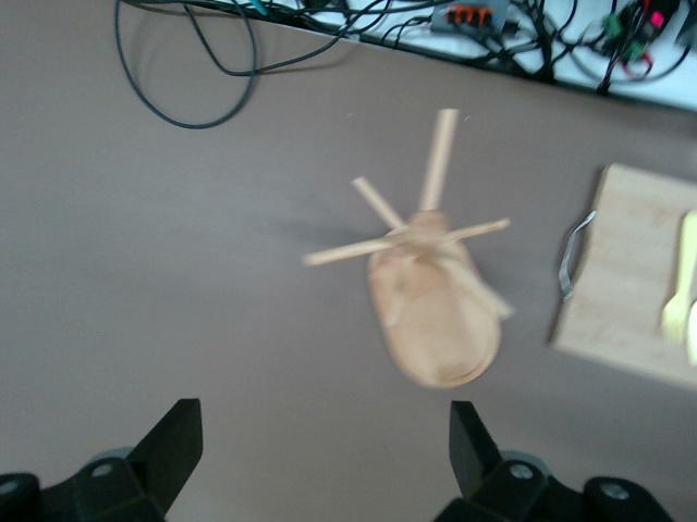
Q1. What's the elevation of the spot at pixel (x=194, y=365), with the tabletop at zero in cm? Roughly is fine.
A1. 0

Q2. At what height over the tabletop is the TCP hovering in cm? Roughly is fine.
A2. 40

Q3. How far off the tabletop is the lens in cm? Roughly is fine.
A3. 57

